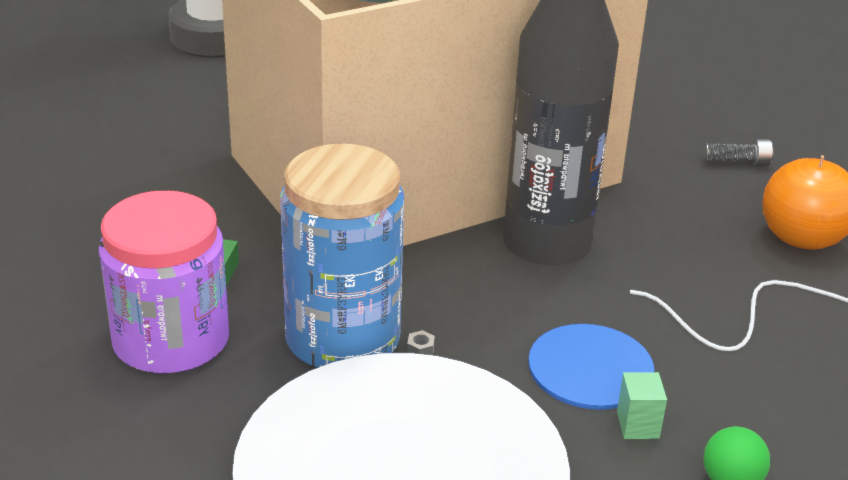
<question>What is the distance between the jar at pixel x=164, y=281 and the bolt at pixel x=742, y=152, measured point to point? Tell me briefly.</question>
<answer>Around 57.9cm, point to point.</answer>
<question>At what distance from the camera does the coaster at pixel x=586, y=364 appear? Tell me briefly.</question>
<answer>92.7cm or so.</answer>
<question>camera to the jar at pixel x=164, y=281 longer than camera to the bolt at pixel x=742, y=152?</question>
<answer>Nope.</answer>
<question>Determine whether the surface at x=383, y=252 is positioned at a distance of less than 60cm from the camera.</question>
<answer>Nope.</answer>
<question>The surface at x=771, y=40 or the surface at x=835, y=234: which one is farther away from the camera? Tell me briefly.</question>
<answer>The surface at x=771, y=40 lies farther out.</answer>
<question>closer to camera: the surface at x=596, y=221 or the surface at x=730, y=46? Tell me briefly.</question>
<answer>The surface at x=596, y=221 is nearer the lens.</answer>
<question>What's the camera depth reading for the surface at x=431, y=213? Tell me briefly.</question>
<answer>Looks like 104.8cm.</answer>
